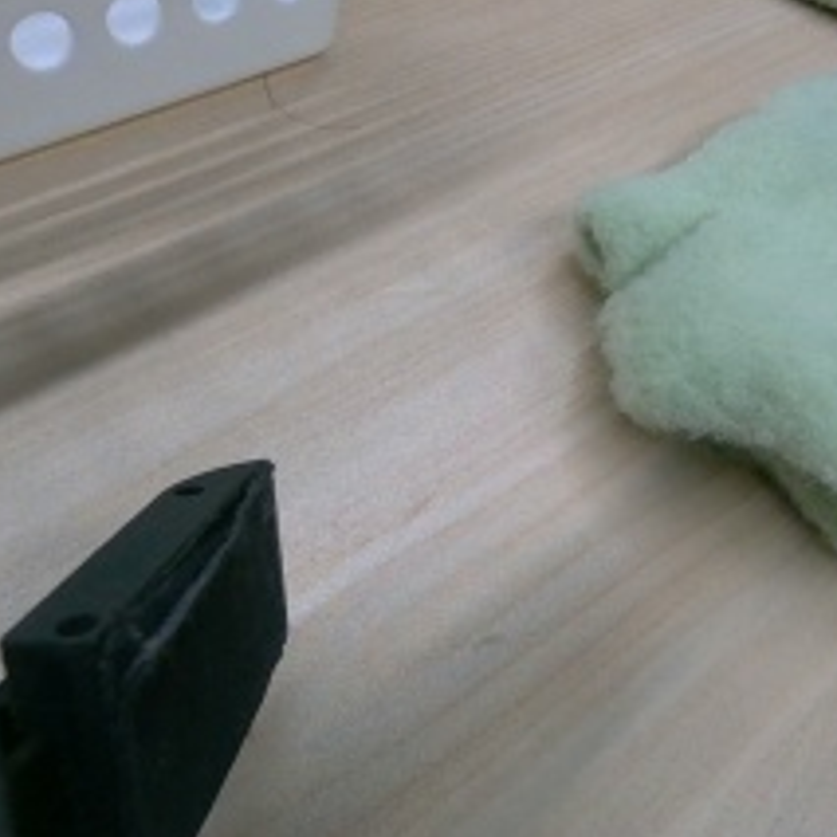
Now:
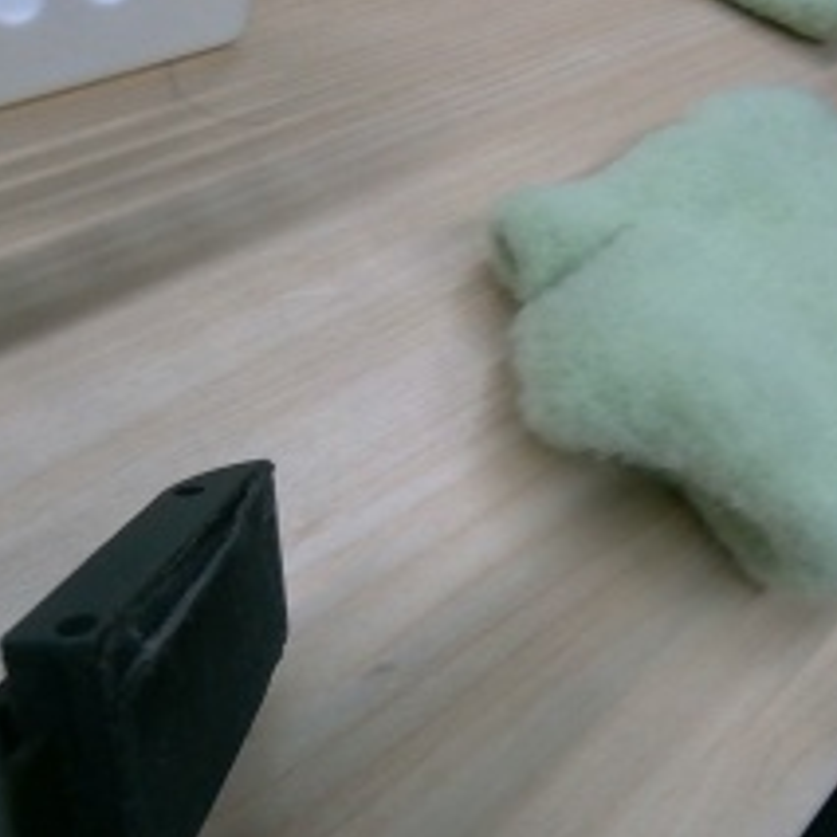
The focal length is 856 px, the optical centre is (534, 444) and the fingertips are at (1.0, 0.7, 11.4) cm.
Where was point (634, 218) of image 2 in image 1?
[715, 206]
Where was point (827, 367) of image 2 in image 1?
out of view
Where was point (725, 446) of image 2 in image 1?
[815, 422]
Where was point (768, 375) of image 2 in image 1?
out of view
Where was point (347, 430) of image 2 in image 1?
[447, 416]
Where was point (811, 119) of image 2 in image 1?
out of view
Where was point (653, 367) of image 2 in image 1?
[743, 348]
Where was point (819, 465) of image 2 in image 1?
out of view
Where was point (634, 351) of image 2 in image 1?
[724, 334]
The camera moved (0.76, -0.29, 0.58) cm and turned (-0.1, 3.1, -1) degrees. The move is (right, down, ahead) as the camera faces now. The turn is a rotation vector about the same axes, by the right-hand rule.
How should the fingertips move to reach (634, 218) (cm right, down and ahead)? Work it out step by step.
Match in image 1: (715, 206)
Lens distortion: small
Without the rotation = (715, 206) rotated by (0.1, -3.1, 1) degrees = (671, 210)
Shift in x = 671 - 634 = 37 px
Pixels from centre = 671 - 534 = 137 px
Depth = (focal length * move right - pixels from centre * move ahead) / shift = (856 * 0.76 - 137 * 0.58) / 37 = (650.56 - 79.46) / 37 = 571.1 / 37 = 15.4 cm
Right of the camera = (x - centre x) * depth / focal length = (634 - 534) * 15.4 / 856 = 1.8 cm
Down from the camera = (y - centre y) * depth / focal length = (218 - 444) * 15.4 / 856 = -4.1 cm
From the fingertips = (right, down, depth) - fingertips = (1.8, -4.1, 15.4) - (1.0, 0.7, 11.4) = (0.8, -4.8, 4.0) cm
Between the fingers? no
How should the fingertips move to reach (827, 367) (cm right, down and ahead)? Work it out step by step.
Match in image 1: out of view, so can't triangulate
Depth by eye ≈ 13.8 cm
Right of the camera = (x - centre x) * depth / focal length = (827 - 534) * 13.8 / 856 = 4.7 cm
Down from the camera = (y - centre y) * depth / focal length = (367 - 444) * 13.8 / 856 = -1.2 cm
From the fingertips = (right, down, depth) - fingertips = (4.7, -1.2, 13.8) - (1.0, 0.7, 11.4) = (3.7, -1.9, 2.4) cm
Between the fingers? no
